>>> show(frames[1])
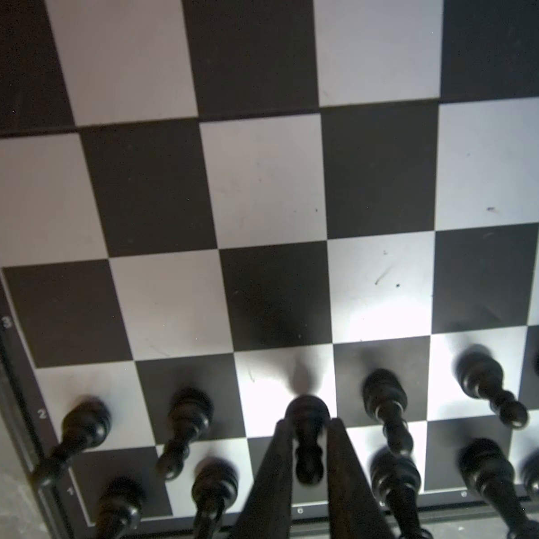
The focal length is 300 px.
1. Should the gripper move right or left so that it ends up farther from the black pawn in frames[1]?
Right.
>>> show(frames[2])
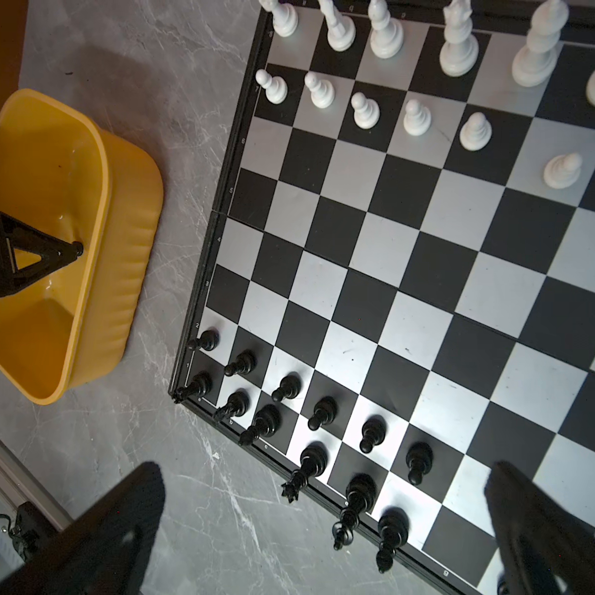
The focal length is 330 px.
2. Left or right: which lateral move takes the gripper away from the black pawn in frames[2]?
Left.
